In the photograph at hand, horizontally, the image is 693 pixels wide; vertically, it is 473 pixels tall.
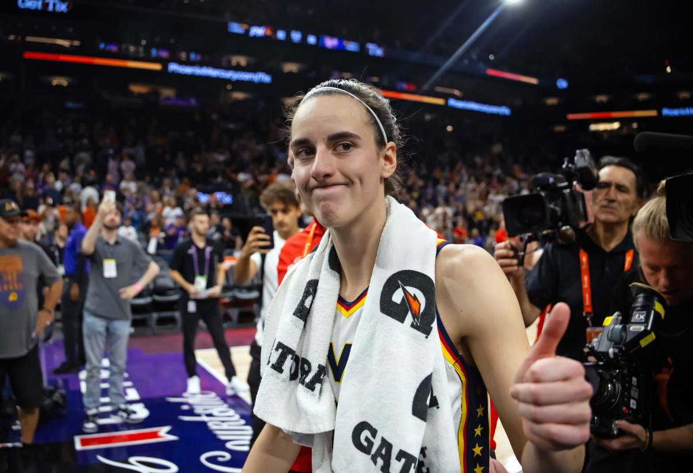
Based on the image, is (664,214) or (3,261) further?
(3,261)

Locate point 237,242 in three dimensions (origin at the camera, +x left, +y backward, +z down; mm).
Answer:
(2272, -10805, 132)

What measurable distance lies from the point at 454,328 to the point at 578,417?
0.48 metres

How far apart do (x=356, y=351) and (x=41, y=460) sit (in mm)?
3625

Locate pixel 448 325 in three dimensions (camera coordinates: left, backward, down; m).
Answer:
(-0.26, -1.32, 0.22)

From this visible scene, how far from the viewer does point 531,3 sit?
2172 centimetres

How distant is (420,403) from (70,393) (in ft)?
17.6

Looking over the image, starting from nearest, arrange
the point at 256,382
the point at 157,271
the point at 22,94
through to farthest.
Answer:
1. the point at 256,382
2. the point at 157,271
3. the point at 22,94

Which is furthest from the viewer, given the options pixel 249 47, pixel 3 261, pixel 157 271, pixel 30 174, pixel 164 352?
pixel 249 47

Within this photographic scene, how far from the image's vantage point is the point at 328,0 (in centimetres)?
2225

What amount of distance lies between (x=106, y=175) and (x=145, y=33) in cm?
687

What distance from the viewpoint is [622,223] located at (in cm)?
270

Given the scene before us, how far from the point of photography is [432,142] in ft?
74.0

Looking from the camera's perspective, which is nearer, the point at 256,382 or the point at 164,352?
the point at 256,382

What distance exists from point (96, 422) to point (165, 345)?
3.34 meters

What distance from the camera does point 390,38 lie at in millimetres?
23000

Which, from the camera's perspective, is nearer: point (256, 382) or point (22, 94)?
point (256, 382)

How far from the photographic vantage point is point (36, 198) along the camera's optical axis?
1165 centimetres

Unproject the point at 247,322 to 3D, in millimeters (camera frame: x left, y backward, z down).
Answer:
(1820, -9562, 1581)

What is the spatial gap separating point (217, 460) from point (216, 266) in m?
2.44

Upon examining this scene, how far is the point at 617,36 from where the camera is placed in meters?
24.2

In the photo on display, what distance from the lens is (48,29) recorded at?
54.0 feet

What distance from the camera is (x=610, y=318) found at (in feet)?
5.54
